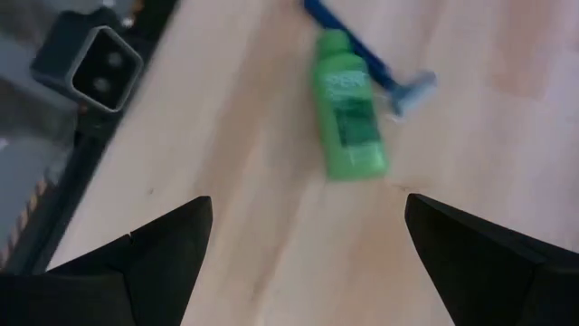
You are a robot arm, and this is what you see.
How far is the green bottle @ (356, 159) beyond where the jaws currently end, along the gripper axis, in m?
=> Close to 0.065 metres.
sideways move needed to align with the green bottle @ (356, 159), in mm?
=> Maybe 29 millimetres right.
